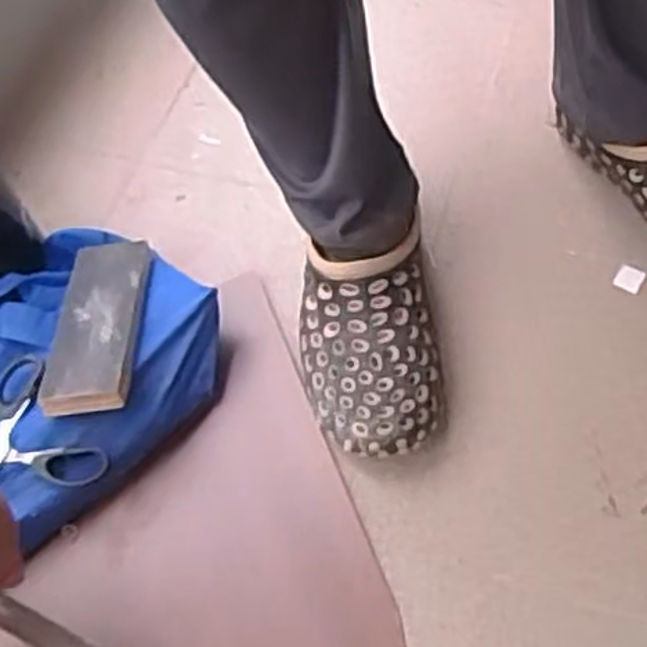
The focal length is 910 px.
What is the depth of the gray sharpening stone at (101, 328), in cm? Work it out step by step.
Endpoints: (110, 242), (79, 414)
True size ≈ 14.0 cm
Size in pixels = √((110 - 79)² + (414 - 242)²) = 175 px
Distance from the camera = focal length × true size / size in pixels = 910 × 14.0 / 175 = 72.8 cm
